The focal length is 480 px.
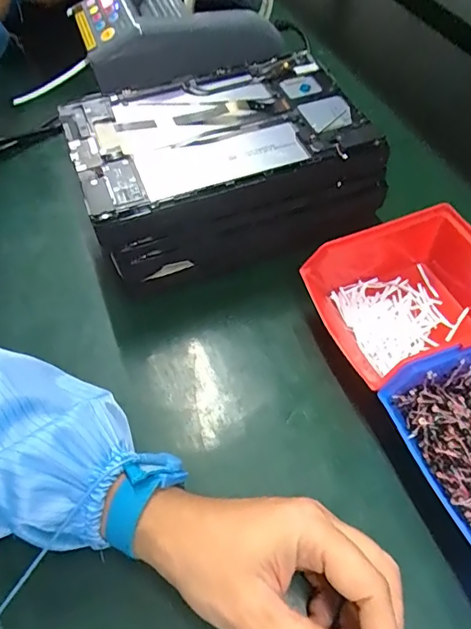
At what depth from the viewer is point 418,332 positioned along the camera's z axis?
0.386 m

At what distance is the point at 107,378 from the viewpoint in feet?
1.265

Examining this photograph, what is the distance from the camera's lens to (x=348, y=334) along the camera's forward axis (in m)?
0.388

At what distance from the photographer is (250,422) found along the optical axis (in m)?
0.359

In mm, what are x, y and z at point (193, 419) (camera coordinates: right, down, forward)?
(-31, 78, 362)

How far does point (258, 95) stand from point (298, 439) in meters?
0.286

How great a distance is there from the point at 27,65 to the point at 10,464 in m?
0.554

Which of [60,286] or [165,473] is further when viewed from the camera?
[60,286]

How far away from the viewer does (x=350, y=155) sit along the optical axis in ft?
1.238

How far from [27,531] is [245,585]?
0.418 ft

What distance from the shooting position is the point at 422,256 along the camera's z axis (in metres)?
0.429

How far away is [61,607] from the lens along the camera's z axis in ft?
0.952

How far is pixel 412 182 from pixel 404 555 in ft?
1.310

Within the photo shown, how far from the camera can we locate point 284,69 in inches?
17.00

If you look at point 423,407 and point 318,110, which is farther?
point 318,110

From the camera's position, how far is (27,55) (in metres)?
0.595

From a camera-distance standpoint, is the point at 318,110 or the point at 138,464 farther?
the point at 318,110

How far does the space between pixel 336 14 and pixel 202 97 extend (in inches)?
47.71

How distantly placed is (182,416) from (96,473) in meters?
0.097

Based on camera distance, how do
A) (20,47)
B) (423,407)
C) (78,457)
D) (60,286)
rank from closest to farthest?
(78,457) → (423,407) → (60,286) → (20,47)

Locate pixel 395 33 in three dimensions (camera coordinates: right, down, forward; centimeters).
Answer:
(47.4, -83.5, 143.6)

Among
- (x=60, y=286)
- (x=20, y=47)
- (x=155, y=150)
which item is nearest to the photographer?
(x=155, y=150)

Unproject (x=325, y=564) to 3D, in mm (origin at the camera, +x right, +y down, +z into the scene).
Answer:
(43, 120, 232)
